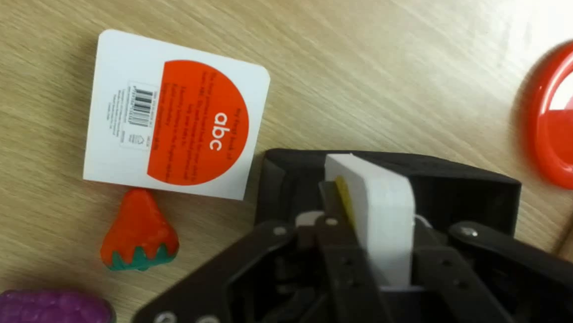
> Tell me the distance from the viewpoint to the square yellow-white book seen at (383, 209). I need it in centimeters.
Approximately 10.8 centimeters.
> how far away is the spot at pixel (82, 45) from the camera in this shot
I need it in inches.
Looks like 8.5 inches.
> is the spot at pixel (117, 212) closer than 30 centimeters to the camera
Yes
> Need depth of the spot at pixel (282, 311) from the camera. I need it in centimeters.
About 11.9 centimeters from the camera.
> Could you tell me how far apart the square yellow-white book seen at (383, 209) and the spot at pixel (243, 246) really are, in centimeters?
Approximately 4.4 centimeters.
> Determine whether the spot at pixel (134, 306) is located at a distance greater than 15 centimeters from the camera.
Yes
